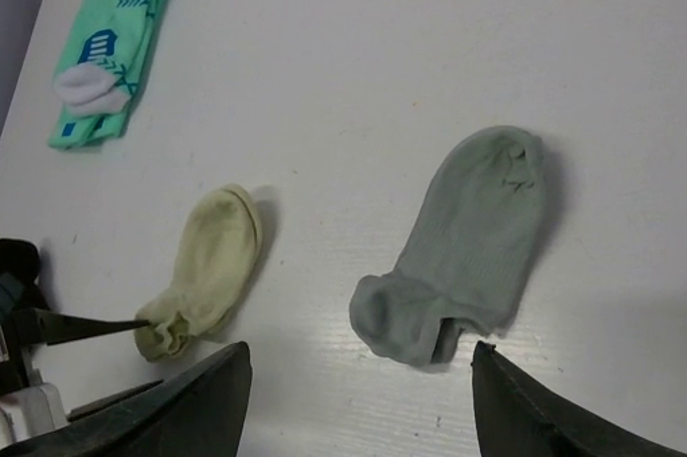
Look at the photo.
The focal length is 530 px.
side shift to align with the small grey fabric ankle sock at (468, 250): Right by 2 inches
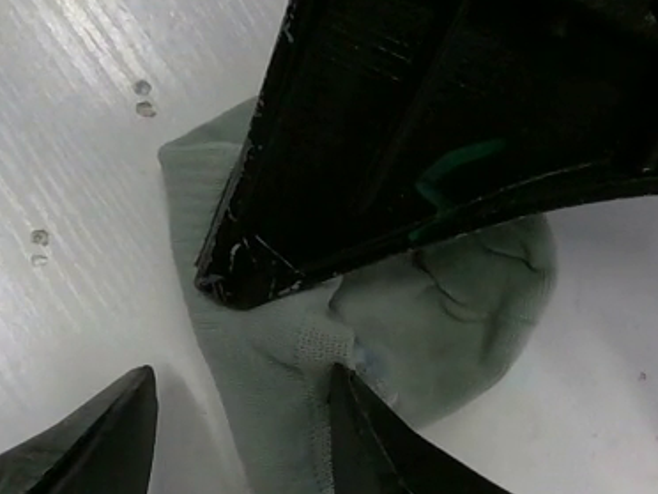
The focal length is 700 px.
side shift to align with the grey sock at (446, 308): Right by 2 inches
